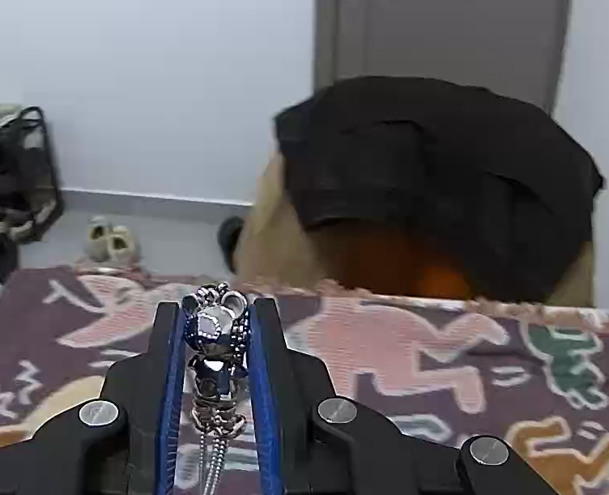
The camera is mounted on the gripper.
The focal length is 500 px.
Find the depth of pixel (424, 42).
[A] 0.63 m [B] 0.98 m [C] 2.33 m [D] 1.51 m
[D]

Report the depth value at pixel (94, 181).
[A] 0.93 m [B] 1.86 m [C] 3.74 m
[B]

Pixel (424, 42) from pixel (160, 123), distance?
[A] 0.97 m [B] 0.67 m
[A]

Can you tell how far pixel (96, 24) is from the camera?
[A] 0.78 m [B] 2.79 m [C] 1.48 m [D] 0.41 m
[C]

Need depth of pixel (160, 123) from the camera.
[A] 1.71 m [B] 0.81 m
[A]

